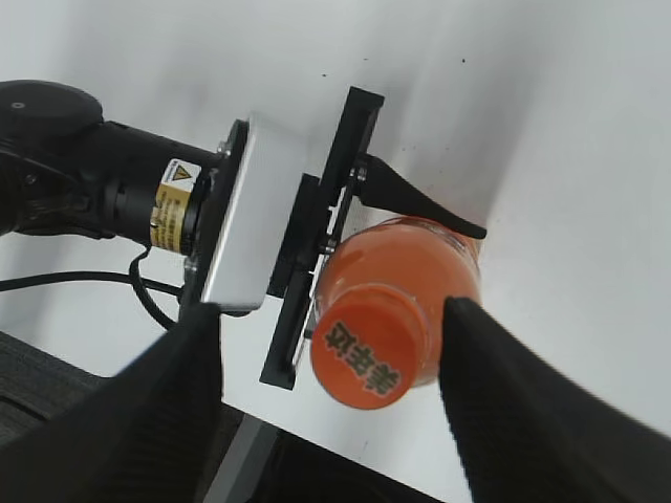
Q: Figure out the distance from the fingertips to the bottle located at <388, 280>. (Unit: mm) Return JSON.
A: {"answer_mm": 43}
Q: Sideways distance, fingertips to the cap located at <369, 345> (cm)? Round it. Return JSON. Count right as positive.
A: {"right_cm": 1}
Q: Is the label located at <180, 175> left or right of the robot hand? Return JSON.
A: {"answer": "left"}
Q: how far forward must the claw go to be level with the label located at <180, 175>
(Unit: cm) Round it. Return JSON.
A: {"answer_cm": 15}
